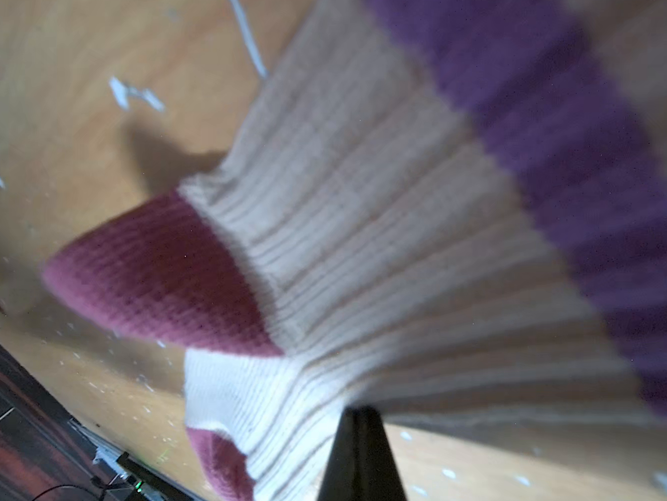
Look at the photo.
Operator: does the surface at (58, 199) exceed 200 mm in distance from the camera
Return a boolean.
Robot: False
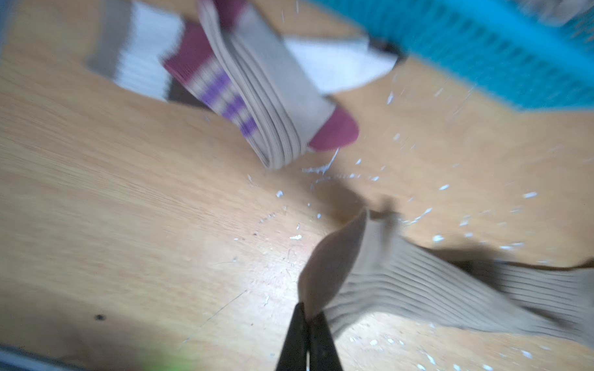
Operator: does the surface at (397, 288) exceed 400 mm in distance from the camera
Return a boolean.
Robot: False
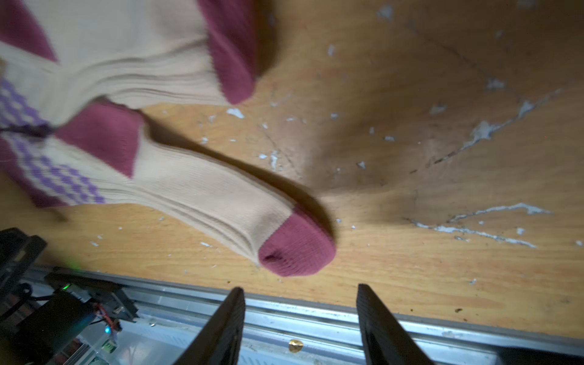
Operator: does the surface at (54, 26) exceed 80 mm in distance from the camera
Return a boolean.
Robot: True
